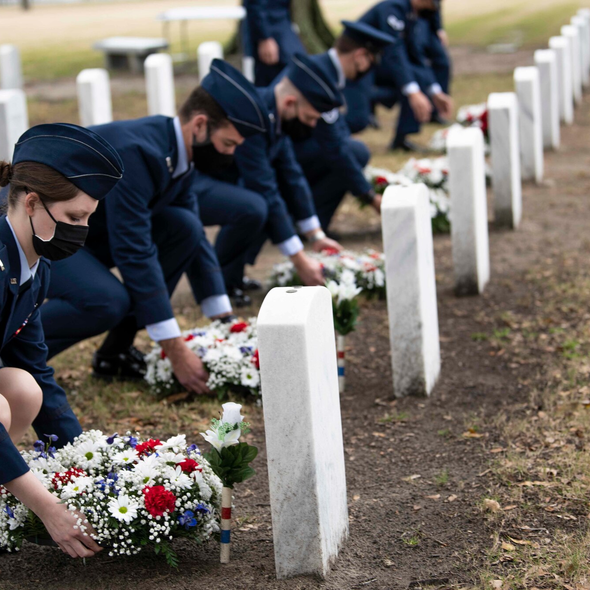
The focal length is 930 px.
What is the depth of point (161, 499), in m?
2.891
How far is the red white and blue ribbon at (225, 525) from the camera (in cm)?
298.6
